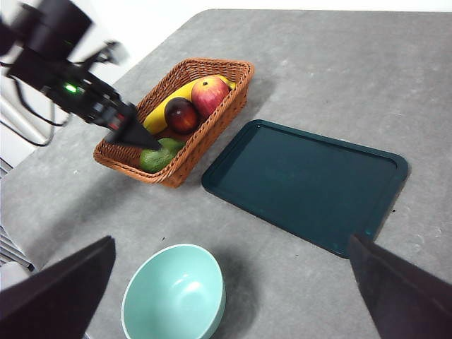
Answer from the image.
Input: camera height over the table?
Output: about 37.1 cm
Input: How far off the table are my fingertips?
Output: about 26.4 cm
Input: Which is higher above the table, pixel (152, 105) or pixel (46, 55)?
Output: pixel (46, 55)
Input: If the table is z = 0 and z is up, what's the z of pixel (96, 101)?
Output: about 17.9 cm
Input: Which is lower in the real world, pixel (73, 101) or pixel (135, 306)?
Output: pixel (135, 306)
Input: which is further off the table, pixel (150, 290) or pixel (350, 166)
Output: pixel (150, 290)
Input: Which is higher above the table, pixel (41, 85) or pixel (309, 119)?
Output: pixel (41, 85)
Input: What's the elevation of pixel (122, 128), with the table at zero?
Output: about 13.1 cm
